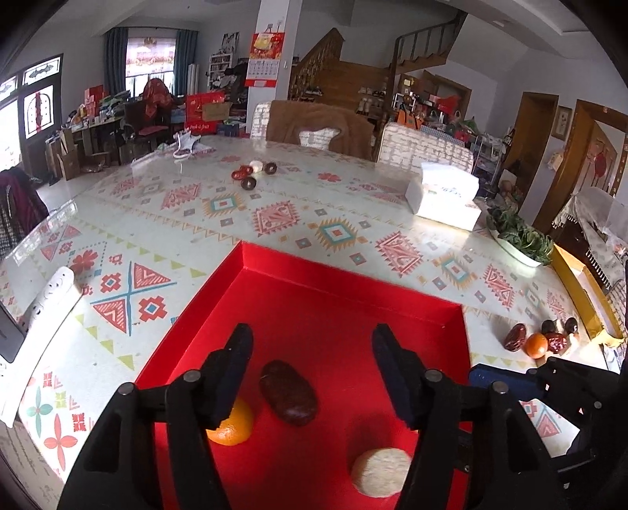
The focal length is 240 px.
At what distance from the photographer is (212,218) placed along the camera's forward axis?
0.320 meters

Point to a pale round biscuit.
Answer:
(378, 472)

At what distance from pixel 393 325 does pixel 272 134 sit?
2.787ft

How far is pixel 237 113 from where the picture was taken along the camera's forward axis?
2230mm

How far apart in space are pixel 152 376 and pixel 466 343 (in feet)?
0.825

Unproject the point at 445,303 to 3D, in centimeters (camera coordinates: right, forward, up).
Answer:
(12.9, 20.8, -3.8)

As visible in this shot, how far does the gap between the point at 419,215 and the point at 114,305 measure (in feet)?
1.581

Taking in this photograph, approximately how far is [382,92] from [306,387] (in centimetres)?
407.1

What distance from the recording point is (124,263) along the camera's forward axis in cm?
22.9

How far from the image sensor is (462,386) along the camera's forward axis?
0.221 ft

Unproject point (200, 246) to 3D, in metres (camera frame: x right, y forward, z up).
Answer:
(-0.137, 0.271, 0.022)

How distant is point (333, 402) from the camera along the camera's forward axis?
158mm

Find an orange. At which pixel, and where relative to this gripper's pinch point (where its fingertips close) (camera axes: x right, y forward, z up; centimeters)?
[235,426], offset (-4.6, -1.7, -6.1)

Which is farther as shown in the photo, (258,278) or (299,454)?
(258,278)

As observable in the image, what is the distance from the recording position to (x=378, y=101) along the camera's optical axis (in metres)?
2.828

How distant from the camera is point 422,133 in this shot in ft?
2.496

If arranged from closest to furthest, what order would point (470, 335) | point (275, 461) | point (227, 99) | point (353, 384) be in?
point (275, 461) < point (353, 384) < point (470, 335) < point (227, 99)

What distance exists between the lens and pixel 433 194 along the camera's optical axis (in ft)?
1.246

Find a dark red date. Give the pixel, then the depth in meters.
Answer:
(289, 393), 0.139 meters

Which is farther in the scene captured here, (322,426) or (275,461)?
(322,426)
